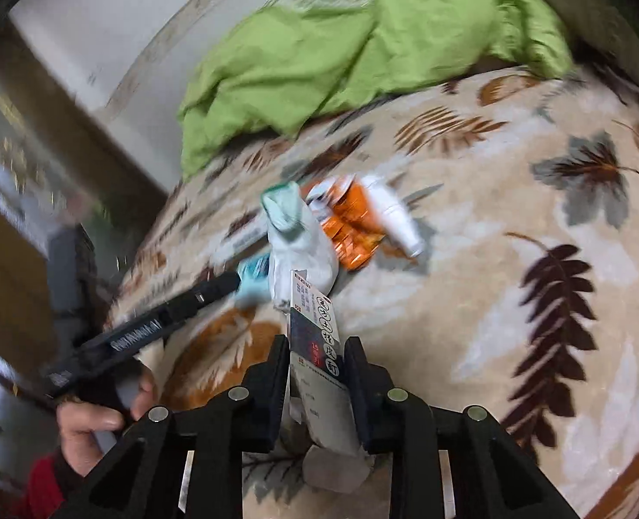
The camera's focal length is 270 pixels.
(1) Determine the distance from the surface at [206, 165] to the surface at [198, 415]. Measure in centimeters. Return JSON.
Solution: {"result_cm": 76.7}
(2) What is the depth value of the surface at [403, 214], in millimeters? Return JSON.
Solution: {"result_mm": 215}
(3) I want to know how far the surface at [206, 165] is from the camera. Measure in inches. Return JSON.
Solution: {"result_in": 27.5}
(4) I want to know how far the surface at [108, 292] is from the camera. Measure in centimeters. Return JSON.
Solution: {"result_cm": 78.1}
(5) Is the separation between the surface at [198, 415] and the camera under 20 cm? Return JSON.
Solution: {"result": true}
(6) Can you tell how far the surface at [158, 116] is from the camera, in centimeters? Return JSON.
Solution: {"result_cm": 85.3}
